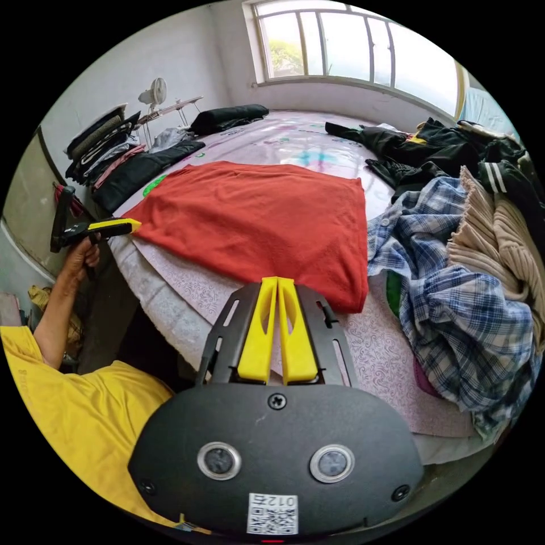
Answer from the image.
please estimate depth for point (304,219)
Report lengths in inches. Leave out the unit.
9.2

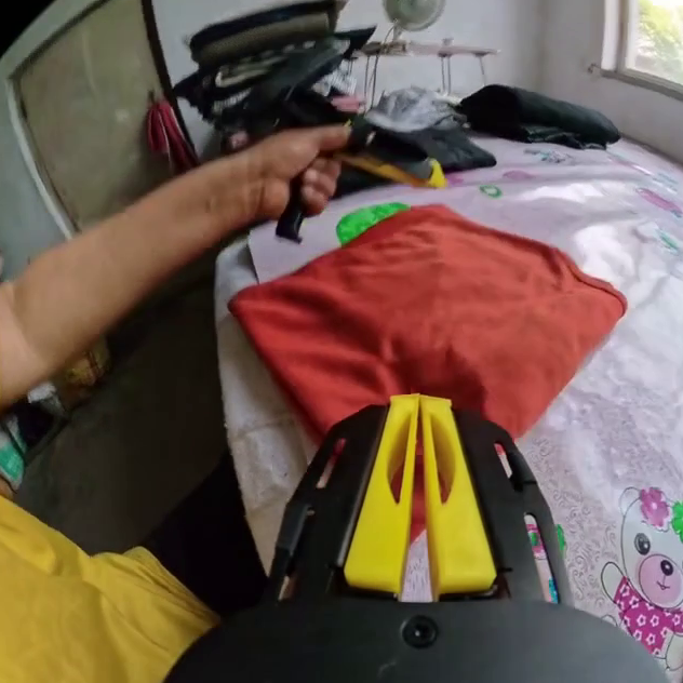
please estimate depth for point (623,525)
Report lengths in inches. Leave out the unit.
4.7

